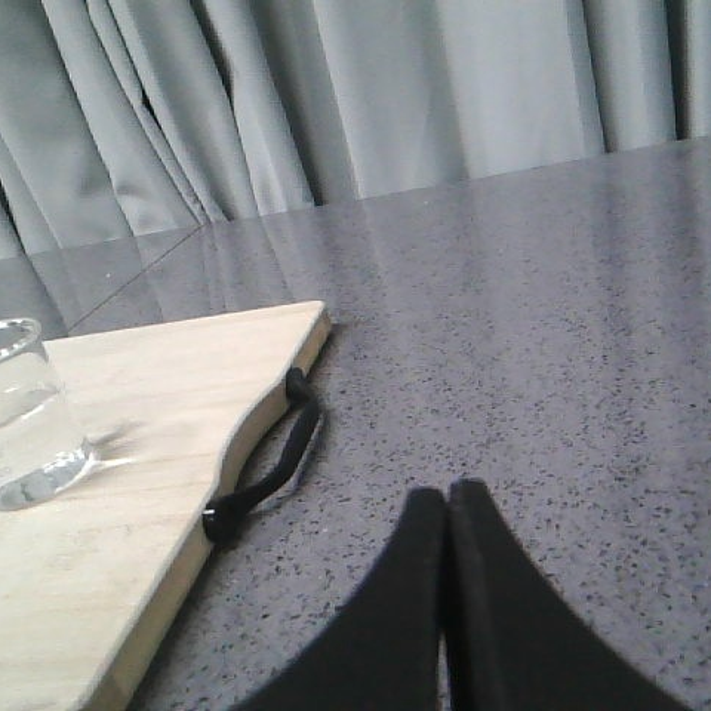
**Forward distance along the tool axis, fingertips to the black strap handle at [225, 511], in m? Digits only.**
0.126

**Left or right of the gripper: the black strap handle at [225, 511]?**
left

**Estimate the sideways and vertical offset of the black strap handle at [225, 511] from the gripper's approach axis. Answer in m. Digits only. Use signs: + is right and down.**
(-0.080, 0.079)

